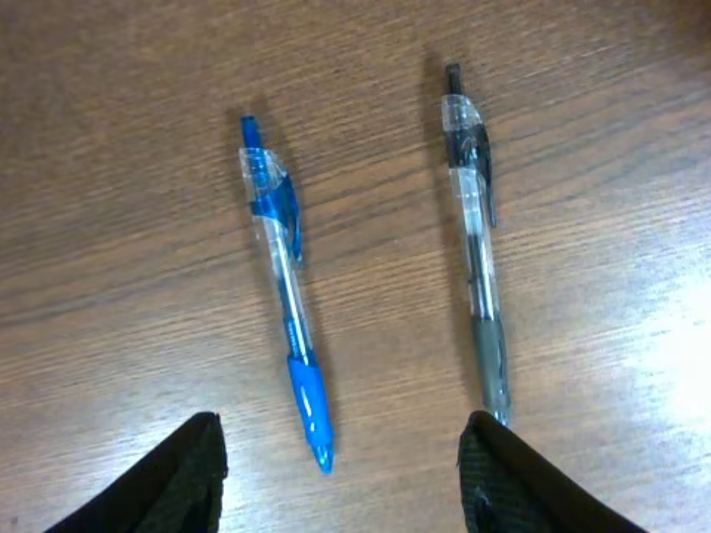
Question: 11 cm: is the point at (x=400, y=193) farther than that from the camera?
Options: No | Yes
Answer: Yes

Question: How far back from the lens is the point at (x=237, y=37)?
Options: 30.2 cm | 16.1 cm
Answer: 16.1 cm

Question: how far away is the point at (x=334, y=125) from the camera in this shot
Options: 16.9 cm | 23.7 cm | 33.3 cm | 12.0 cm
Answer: 16.9 cm

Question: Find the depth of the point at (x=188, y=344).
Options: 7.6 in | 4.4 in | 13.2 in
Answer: 7.6 in

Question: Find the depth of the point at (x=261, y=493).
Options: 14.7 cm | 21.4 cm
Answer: 21.4 cm

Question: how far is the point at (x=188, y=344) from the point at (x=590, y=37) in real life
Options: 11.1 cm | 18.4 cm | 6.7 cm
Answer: 18.4 cm

